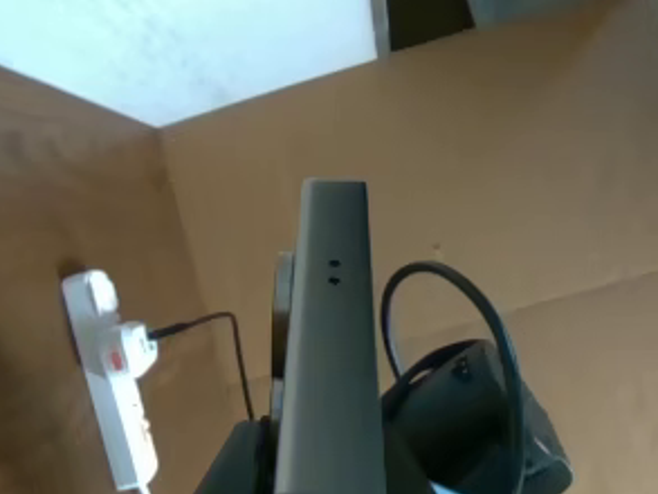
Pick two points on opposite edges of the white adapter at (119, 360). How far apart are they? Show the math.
True size ≈ 20.4 cm
Edge pixels: (94, 273), (153, 474)
Apparent size = √((153 - 94)² + (474 - 273)²) = 209 px
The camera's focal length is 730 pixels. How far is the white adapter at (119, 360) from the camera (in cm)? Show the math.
Depth = focal length × true size / apparent size = 730 × 20.4 / 209 = 71.3 cm
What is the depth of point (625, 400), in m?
1.029
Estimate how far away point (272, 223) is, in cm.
110.8
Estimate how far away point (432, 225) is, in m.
1.071
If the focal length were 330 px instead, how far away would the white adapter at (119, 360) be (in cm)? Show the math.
Depth = focal length × true size / apparent size = 330 × 20.4 / 209 = 32.2 cm
